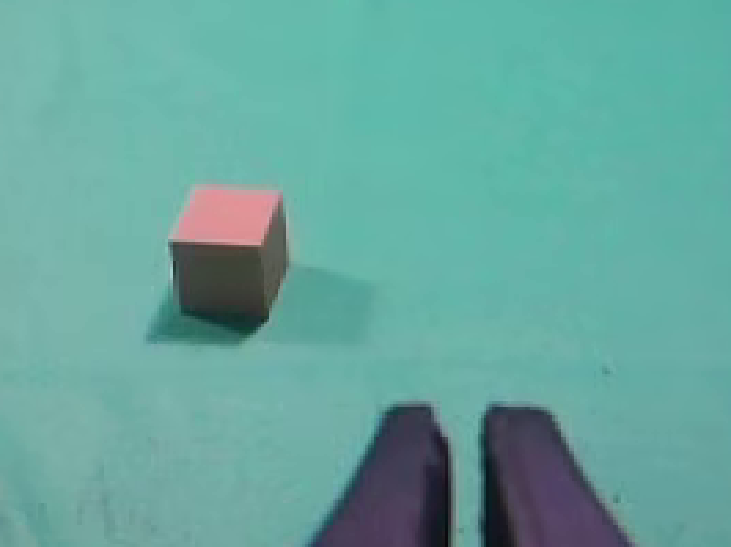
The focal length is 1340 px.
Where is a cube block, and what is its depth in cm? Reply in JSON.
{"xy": [229, 240], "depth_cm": 44.2}
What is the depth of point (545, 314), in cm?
45.8
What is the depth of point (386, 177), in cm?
53.2
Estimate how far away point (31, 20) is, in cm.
65.4
